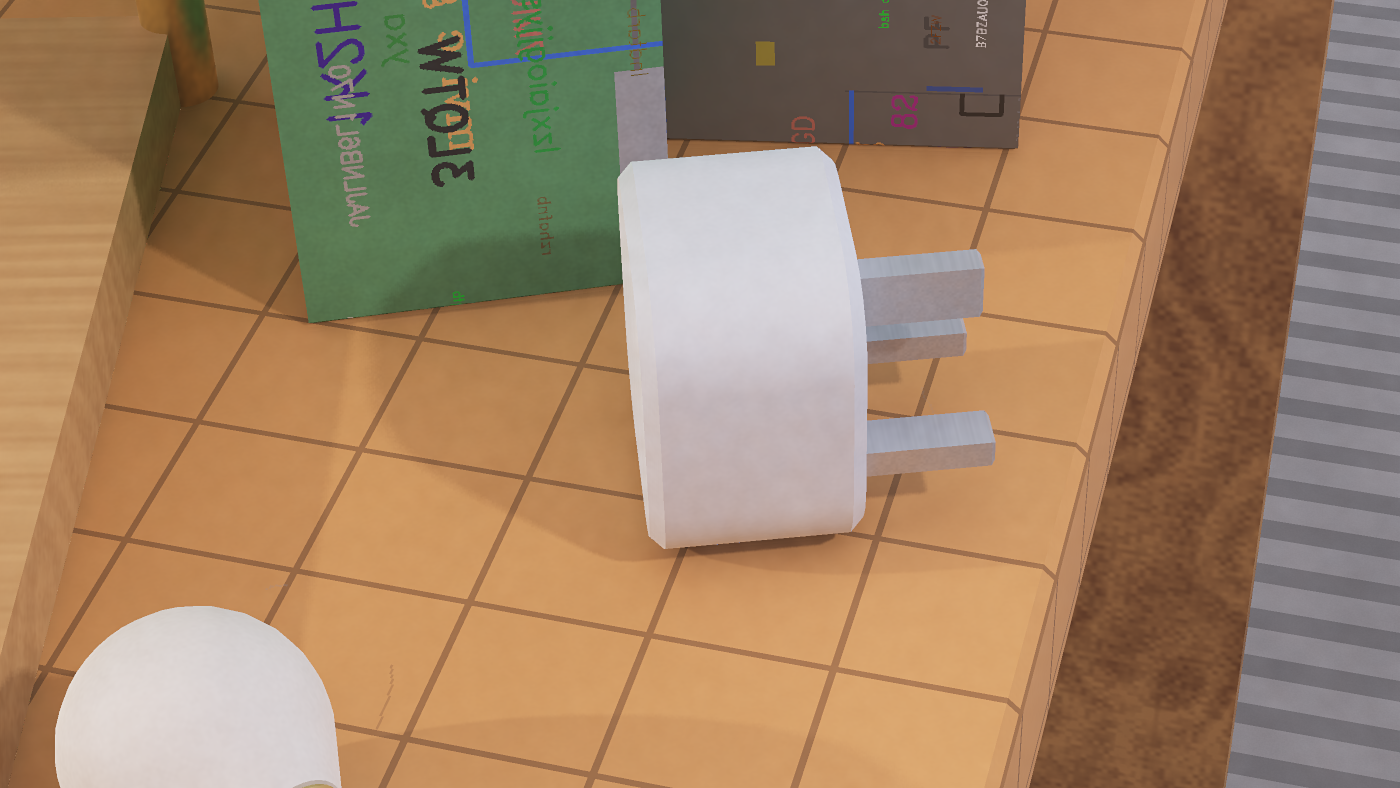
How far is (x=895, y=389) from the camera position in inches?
15.72

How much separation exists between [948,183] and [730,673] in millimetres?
106

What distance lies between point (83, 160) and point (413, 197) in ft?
0.18

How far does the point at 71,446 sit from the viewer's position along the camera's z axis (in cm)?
38.2

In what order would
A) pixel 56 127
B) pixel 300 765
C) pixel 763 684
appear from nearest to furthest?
pixel 300 765
pixel 763 684
pixel 56 127

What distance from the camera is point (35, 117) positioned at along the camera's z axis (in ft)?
1.41

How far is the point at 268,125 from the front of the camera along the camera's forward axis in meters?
0.45

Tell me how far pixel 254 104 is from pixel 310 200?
0.06m

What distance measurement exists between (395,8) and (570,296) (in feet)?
0.18

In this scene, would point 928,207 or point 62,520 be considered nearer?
point 62,520

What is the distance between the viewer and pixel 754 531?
1.203 ft

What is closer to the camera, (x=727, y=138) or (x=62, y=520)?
(x=62, y=520)

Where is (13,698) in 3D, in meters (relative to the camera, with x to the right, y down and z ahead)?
(-0.084, 0.037, 0.352)

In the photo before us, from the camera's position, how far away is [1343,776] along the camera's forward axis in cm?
143.0

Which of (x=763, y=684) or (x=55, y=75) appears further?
(x=55, y=75)

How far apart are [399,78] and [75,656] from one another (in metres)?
0.09

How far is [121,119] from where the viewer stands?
42.9cm

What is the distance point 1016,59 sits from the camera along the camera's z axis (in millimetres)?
428

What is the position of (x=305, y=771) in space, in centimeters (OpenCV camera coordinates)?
(-4.4, 4.2, 31.9)

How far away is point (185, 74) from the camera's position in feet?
1.48

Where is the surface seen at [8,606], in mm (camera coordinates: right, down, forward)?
(-85, 26, 352)

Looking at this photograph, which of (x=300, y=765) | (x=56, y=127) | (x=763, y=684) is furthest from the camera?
(x=56, y=127)
